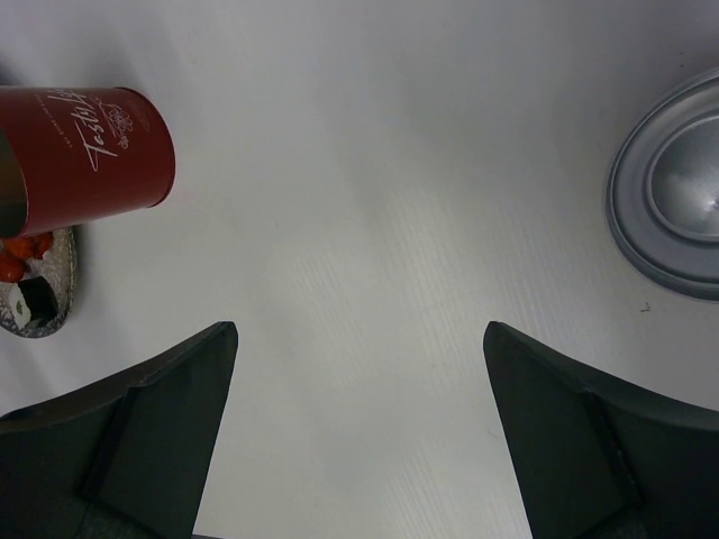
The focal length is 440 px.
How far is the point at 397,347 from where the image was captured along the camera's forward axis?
276mm

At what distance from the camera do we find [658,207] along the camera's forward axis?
0.189 meters

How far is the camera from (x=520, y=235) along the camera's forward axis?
220mm

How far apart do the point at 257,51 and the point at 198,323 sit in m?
0.211

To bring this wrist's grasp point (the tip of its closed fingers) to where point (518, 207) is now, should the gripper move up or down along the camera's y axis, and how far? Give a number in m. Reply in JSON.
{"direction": "up", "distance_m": 0.052}

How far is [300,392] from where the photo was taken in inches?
12.94

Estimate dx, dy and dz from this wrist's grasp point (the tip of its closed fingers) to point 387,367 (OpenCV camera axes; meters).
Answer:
(0.017, 0.041, 0.136)

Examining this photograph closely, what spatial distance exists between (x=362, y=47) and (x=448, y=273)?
0.126m

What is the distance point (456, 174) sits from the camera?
0.734ft

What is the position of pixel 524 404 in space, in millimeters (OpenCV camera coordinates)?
(41, 34, 113)

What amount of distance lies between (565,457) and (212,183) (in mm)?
272

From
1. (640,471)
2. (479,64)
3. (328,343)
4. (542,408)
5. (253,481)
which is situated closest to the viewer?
(640,471)

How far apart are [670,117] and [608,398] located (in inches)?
5.69

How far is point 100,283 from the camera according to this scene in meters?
0.398

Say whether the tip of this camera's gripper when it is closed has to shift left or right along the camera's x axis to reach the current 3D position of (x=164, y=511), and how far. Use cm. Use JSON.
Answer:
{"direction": "left", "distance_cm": 4.3}

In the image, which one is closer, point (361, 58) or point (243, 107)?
point (361, 58)

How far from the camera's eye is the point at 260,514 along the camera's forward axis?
411 mm

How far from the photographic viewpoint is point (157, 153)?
0.966 feet

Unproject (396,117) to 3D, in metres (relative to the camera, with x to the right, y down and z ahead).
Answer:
(0.017, -0.081, 0.228)

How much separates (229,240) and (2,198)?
0.134 meters

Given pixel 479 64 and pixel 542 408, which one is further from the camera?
pixel 479 64

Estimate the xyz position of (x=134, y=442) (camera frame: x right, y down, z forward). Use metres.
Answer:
(-0.045, 0.033, 0.084)

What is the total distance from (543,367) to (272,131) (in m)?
0.217

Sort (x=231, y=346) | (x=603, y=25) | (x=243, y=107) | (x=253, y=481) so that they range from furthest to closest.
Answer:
(x=253, y=481)
(x=243, y=107)
(x=603, y=25)
(x=231, y=346)

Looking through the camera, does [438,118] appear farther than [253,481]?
No

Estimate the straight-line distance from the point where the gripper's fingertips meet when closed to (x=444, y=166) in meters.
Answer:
0.115

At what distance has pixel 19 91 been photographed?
0.783 feet
